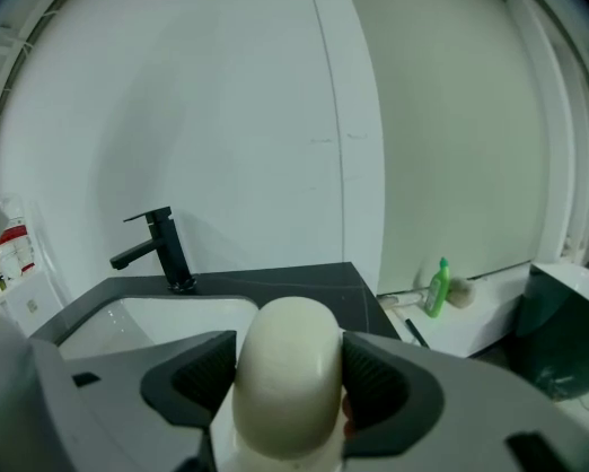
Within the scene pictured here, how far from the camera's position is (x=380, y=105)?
0.425 meters

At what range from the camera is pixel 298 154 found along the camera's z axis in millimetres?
311

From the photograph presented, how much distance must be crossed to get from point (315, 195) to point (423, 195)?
44.7 centimetres

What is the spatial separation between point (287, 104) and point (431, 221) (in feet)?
1.992

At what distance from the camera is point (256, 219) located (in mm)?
346

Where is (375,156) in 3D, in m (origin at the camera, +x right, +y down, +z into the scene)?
(0.159, -0.158, 0.306)

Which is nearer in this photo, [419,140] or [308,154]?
[308,154]

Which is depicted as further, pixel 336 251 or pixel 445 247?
pixel 445 247

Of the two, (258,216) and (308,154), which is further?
(258,216)

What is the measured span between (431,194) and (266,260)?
0.596 meters

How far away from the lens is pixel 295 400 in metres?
0.059

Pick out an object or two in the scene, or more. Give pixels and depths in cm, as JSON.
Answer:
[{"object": "green bottle", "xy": [440, 286], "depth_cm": 47.9}, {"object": "basin", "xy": [176, 318], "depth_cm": 28.8}, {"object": "black faucet", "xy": [161, 246], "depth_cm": 29.1}]

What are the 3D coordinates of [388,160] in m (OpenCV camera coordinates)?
(0.294, -0.236, 0.476)

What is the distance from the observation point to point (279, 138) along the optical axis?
0.992 feet

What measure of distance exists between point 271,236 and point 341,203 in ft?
0.520

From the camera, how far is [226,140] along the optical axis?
0.991 ft

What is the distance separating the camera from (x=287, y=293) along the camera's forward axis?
0.289 meters

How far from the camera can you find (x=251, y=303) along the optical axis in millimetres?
275
